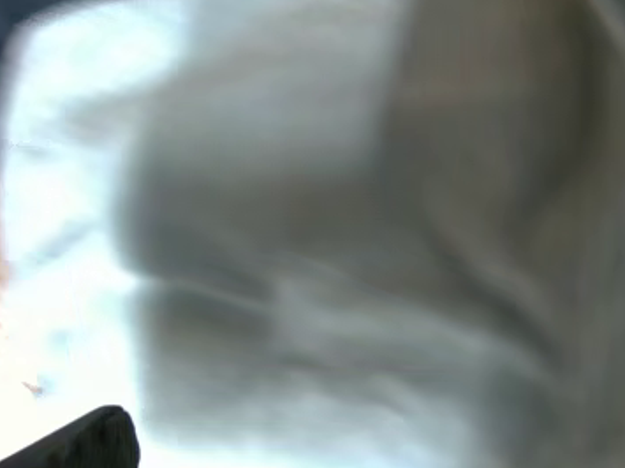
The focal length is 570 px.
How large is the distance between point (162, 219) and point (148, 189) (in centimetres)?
1.3

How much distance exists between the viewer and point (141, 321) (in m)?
0.252

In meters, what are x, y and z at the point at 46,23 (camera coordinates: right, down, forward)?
(-0.101, -0.081, 0.239)

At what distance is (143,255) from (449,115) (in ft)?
0.474

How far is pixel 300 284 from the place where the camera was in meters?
0.250

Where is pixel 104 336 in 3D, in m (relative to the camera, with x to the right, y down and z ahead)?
(-0.084, 0.043, 0.254)

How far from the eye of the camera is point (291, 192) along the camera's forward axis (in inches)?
9.78

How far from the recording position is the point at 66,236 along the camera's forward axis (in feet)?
0.822

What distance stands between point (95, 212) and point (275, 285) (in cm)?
7.8

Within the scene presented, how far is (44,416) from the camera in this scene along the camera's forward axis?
0.846ft

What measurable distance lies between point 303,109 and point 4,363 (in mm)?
160

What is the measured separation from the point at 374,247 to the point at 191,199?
0.259 ft

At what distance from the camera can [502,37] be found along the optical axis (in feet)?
0.832

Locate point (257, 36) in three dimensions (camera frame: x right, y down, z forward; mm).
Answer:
(-22, -84, 249)

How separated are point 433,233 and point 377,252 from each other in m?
0.027

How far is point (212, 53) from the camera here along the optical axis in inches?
9.76

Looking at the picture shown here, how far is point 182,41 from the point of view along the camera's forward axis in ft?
0.808

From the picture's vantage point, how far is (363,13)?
9.89 inches
